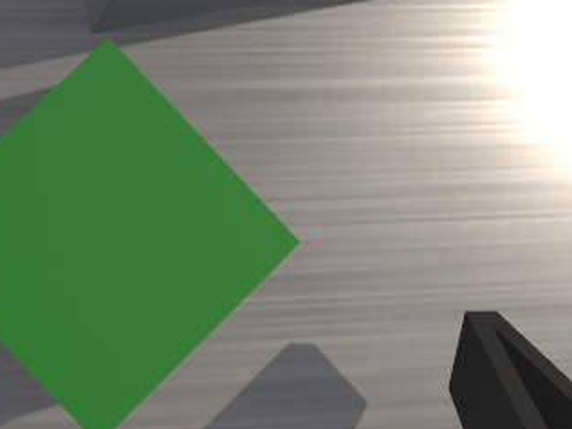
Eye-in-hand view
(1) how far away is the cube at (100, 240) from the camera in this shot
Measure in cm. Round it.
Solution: 11
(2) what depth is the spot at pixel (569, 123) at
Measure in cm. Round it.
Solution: 17
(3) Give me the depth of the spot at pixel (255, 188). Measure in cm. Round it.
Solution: 15
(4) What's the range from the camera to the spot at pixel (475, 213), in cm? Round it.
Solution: 16
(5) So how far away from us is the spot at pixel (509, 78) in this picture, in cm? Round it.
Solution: 16
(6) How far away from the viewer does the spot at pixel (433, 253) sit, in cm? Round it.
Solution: 16
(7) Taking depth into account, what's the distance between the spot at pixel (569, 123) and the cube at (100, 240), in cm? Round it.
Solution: 8
